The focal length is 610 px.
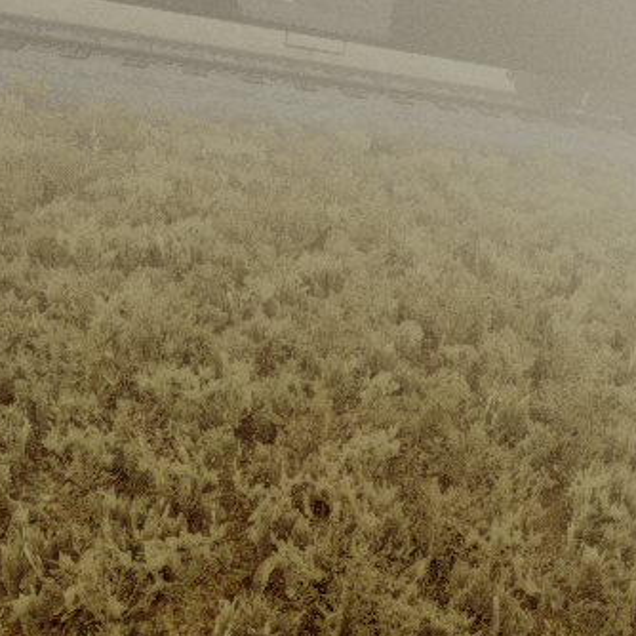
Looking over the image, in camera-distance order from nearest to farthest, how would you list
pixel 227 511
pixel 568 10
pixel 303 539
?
pixel 303 539 → pixel 227 511 → pixel 568 10

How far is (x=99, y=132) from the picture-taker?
30.1 ft

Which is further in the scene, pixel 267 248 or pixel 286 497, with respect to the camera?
pixel 267 248

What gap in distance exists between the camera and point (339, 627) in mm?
3537

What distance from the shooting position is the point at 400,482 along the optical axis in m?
4.74

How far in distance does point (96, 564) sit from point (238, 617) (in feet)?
2.61

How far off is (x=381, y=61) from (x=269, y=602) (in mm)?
16937

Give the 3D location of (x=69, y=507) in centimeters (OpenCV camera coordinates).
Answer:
(-151, 119, 419)

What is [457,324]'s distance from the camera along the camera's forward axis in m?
6.27

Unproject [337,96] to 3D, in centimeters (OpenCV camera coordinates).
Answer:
(50, -452, 1248)

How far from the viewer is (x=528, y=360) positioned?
552 centimetres

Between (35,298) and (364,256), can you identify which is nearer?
(35,298)

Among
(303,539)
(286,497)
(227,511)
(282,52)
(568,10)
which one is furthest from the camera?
(282,52)

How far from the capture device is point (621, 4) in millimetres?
11739

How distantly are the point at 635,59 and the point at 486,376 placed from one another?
11005mm

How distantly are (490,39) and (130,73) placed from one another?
6.80 meters

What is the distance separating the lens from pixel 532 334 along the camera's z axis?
679 centimetres

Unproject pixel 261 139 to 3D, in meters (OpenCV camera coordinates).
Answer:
(-0.77, -2.73, 9.59)

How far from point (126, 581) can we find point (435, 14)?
11146mm

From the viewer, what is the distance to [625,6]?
38.6ft

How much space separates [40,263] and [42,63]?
630cm

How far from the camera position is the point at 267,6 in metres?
12.6

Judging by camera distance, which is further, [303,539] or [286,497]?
[286,497]
